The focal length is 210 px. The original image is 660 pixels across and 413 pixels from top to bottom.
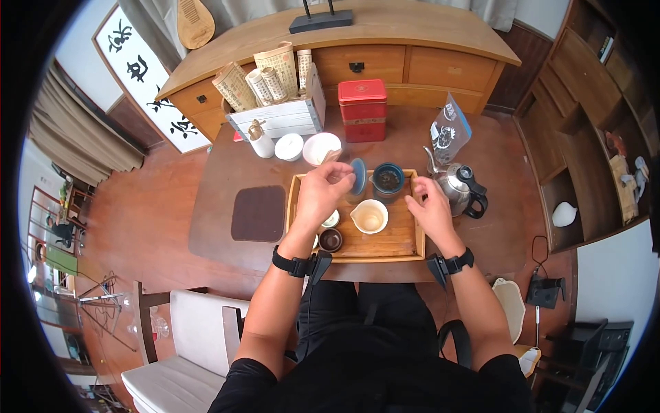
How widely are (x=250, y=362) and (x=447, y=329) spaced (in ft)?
1.789

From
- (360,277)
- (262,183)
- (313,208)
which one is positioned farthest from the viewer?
(262,183)

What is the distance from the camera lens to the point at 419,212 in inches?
16.12

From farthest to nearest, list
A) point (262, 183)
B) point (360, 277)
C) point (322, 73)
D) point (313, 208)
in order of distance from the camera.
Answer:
point (322, 73), point (262, 183), point (360, 277), point (313, 208)

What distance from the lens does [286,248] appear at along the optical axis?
34.2cm

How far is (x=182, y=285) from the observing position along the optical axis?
3.781ft

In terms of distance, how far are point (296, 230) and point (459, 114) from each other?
1.576 ft

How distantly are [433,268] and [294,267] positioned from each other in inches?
11.17

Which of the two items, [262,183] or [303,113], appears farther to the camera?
[262,183]

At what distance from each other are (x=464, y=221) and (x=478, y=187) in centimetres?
15.1

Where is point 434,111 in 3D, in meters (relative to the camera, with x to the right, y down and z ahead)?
(0.310, -0.314, 0.628)

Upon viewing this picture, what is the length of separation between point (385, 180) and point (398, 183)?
34 mm

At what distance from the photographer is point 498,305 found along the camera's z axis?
0.290m

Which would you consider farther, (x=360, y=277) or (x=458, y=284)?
(x=360, y=277)

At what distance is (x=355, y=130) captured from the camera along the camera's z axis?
2.013 feet

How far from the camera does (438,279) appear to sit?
1.334ft

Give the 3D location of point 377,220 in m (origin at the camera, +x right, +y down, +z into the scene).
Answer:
(0.086, 0.044, 0.548)

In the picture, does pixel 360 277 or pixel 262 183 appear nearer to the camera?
pixel 360 277

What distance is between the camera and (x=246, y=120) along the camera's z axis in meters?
0.590

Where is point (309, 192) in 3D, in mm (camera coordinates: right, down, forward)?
(-58, -20, 355)

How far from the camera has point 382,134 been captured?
2.057ft

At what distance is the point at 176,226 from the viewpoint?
136.6 cm

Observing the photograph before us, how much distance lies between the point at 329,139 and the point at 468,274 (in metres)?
0.519
